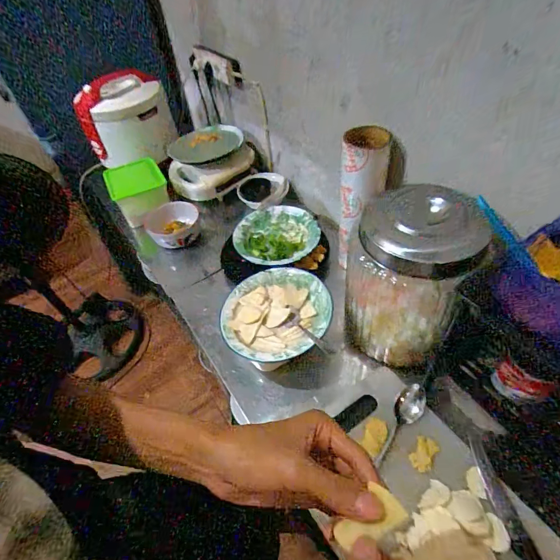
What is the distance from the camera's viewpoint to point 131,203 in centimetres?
102.4

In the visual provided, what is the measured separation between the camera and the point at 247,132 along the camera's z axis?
42.71 inches

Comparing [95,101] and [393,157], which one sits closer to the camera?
[393,157]

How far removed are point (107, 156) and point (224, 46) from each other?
48.9 centimetres

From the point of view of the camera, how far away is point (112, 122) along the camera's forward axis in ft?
3.47

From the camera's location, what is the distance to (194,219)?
982 mm

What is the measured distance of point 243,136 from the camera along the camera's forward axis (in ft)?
3.52

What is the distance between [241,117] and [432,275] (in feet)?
2.78

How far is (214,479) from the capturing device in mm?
259

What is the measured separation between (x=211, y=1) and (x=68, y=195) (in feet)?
2.43

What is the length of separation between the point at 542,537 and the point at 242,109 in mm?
1149

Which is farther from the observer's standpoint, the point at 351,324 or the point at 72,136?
the point at 72,136

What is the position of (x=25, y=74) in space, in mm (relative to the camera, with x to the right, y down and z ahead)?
(-750, -604, 1020)

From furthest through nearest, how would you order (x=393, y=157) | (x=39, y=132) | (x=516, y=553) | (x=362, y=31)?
(x=39, y=132)
(x=393, y=157)
(x=362, y=31)
(x=516, y=553)

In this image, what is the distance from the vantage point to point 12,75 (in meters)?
1.02

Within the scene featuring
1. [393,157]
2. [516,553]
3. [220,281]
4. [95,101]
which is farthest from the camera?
[95,101]

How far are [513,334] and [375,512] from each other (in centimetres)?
41.4

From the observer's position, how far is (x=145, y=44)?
3.641ft

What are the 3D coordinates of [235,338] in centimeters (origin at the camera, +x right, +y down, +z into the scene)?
(-8.4, 11.0, 65.3)

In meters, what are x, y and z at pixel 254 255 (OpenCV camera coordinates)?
(-0.061, -0.059, 0.840)

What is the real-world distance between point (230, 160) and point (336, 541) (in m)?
1.01

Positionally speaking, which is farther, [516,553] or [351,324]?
[351,324]

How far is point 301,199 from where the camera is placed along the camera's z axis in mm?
1038
